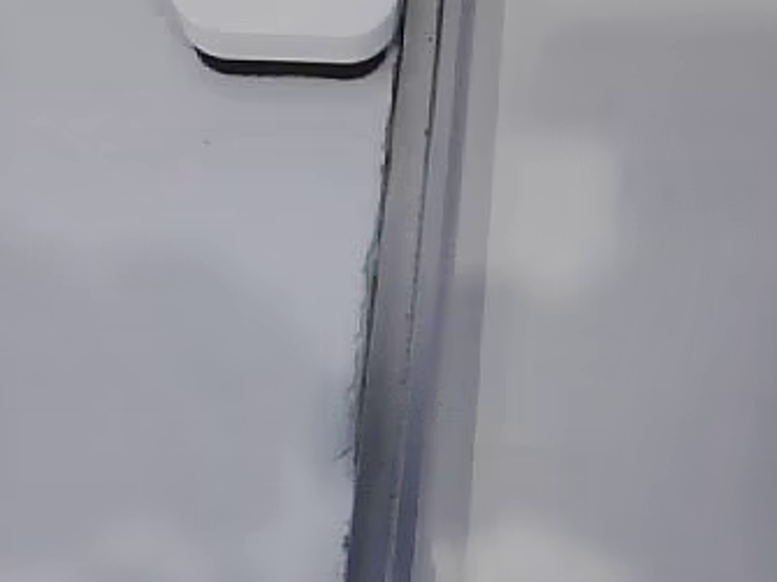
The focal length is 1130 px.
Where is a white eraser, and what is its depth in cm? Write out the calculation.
Position in the image: (263, 5)
Endpoints: (175, 8), (397, 8)
Size in the image = 397 - 175 = 222 px
Actual size ≈ 6.0 cm
Distance from the camera = focal length * actual size / size in the image = 1130 * 6.0 / 222 = 30.5 cm
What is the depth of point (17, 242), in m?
0.310
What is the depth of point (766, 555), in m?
0.297
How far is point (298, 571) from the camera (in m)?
0.283
